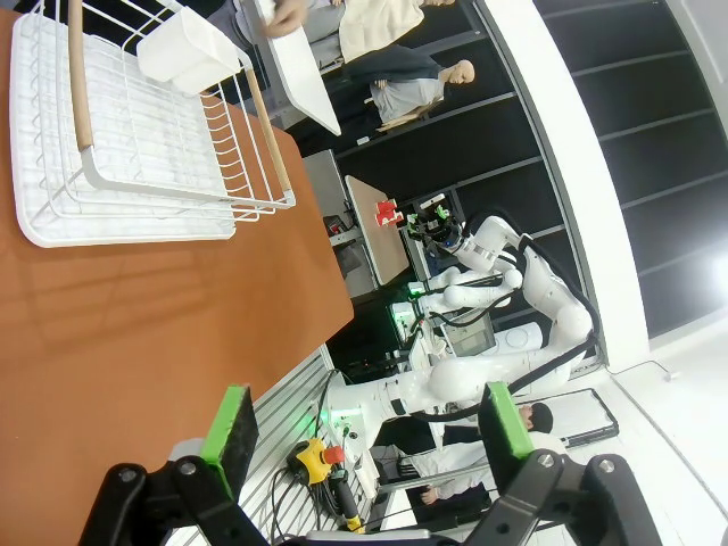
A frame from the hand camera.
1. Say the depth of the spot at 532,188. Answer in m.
Approximately 4.630 meters.
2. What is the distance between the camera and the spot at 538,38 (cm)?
418.5 centimeters or so.
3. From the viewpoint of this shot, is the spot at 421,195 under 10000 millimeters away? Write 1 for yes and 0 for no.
1
